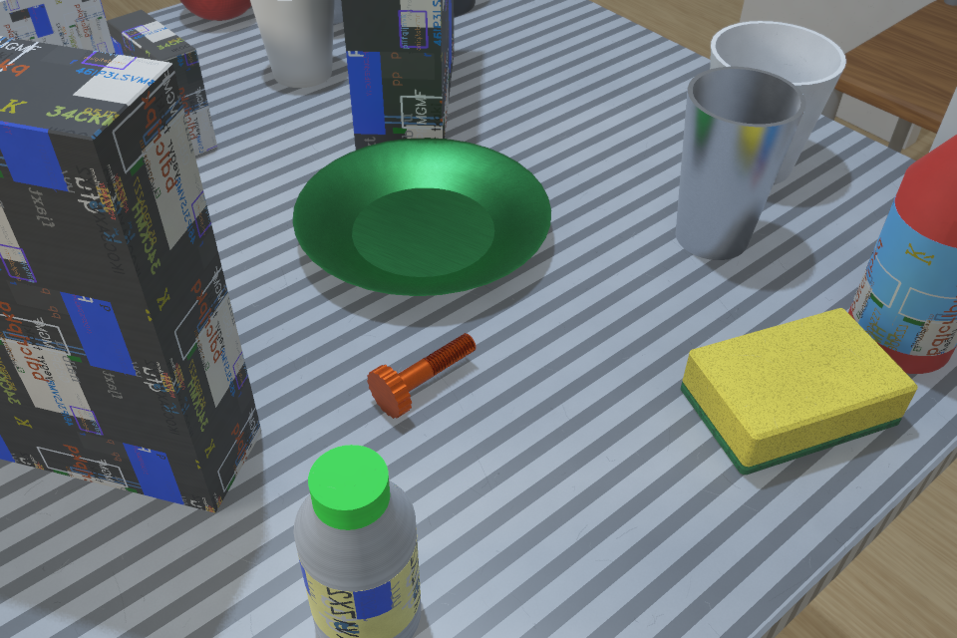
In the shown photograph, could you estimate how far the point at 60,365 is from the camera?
0.40 meters

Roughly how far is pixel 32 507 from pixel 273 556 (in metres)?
0.13

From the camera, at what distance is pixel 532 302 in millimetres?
562

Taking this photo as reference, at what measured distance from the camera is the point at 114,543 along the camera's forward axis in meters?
0.44

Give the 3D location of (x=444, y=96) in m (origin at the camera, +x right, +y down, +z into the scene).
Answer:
(-0.025, -0.163, 0.666)

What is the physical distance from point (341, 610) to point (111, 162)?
19.2 cm

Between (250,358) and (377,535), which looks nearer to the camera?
(377,535)

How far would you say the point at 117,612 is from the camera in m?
0.41

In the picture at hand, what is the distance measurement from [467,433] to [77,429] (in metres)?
0.19

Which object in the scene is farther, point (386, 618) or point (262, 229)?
point (262, 229)

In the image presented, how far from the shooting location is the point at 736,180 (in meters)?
0.54

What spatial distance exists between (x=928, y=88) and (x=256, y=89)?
1.18 metres

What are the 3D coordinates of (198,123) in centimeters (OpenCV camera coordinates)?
(-20.1, -14.1, 65.6)

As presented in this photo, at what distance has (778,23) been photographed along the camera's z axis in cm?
64.2

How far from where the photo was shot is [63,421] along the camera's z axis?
16.81 inches

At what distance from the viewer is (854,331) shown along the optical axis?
0.50 metres
